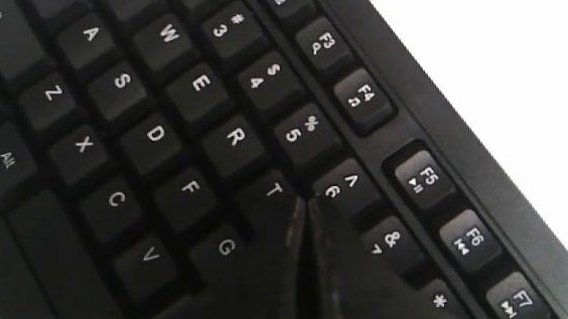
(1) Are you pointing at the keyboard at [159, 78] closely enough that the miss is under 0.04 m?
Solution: nope
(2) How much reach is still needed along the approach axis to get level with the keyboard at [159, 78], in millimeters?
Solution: 41 mm
